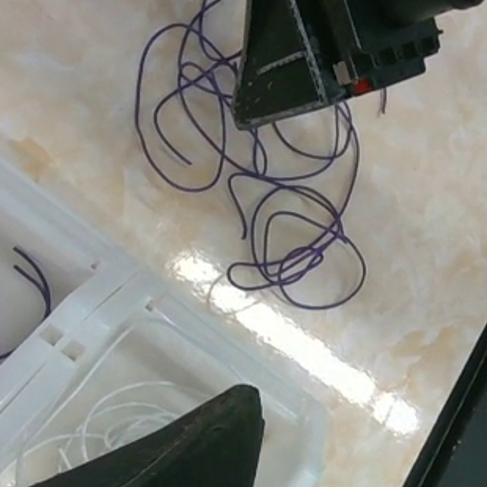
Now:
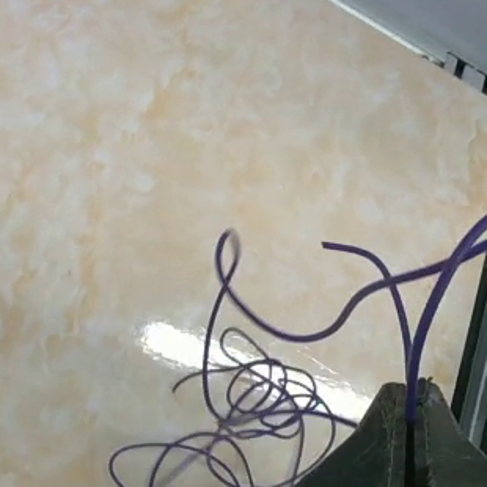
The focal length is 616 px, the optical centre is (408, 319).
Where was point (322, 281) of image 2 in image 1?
[436, 108]
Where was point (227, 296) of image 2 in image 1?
hidden
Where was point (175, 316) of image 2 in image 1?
hidden
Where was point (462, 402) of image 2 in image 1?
out of view
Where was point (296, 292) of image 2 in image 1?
[412, 107]
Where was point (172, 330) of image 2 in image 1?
hidden
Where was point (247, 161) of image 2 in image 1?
out of view
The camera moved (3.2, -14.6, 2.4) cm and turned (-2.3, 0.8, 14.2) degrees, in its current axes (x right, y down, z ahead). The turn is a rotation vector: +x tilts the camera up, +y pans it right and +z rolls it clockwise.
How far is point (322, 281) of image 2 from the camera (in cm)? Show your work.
Match in image 1: (436, 108)
Lens distortion: small
Corrected for the turn = (436, 108) rotated by (2.3, -0.8, -14.2) degrees = (371, 81)
Parallax in y = 81 - 281 = -200 px
Pixels from centre = 81 - 319 = -238 px
Depth = (focal length * move down - pixels from centre * move ahead) / parallax = (616 * (-14.6) - (-238) * 2.4) / (-200) = (-8993.6 - (-571.2)) / (-200) = -8422.4 / (-200) = 42.1 cm
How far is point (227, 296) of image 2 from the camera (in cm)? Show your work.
Match in image 1: hidden, so can't triangulate
Depth: about 38.4 cm
